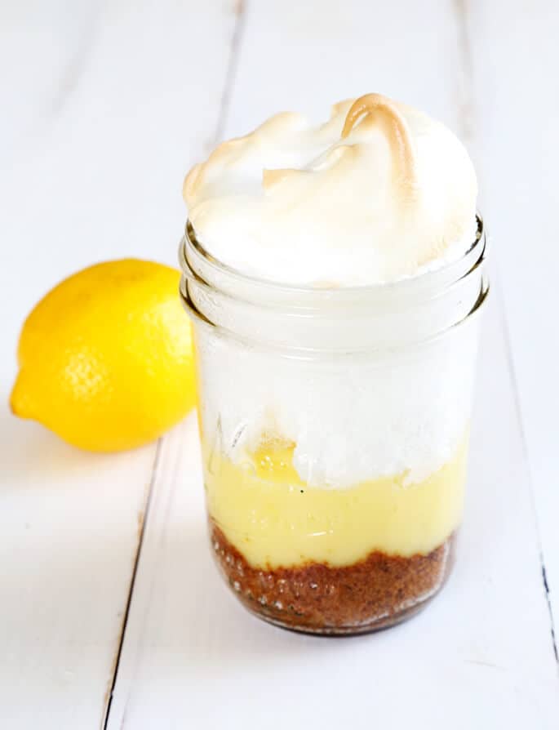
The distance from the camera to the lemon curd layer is 50.7 cm.
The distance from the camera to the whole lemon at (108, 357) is 58.5 cm.
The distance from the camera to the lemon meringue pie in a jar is 47.8 cm.
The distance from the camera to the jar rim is 46.5 cm.
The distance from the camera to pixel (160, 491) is 60.5 cm.
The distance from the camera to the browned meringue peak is 47.0 cm.
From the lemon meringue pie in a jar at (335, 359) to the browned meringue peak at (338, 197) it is 4.5 cm.
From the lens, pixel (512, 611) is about 54.9 cm away.
